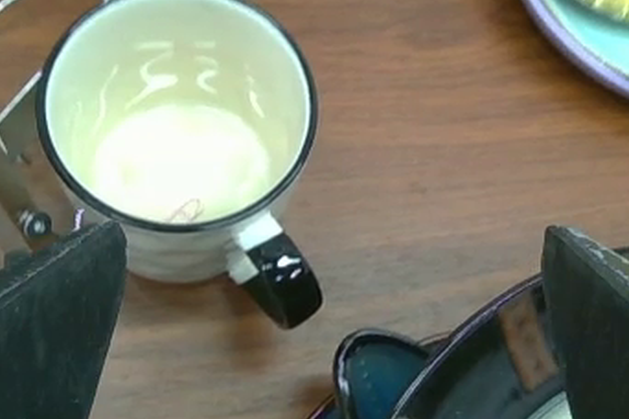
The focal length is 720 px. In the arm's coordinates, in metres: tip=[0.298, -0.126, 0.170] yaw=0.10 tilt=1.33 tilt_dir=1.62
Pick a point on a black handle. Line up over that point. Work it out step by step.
Black handle: at (284, 287)
Spot straight below the gripper: (269, 366)
Gap right in the picture ≈ -0.003 m
Gap up in the picture ≈ 0.012 m
Picture right, in the arm's axes = (cos(yaw), sin(yaw)) = (cos(0.10), sin(0.10)) = (0.995, 0.100)
Picture up, in the arm's axes = (-sin(yaw), cos(yaw)) = (-0.100, 0.995)
Move = gap right × picture right + gap up × picture up = -0.003 × (0.995, 0.100) + 0.012 × (-0.100, 0.995) = (-0.004, 0.012) m
Target = tip + move = (0.298, -0.126) + (-0.004, 0.012) = (0.294, -0.114) m
Length of the move = √((-0.004)² + 0.012²) = 0.013 m
Lined up before the move (within 0.02 m)? 0.013 < 0.02, so yes
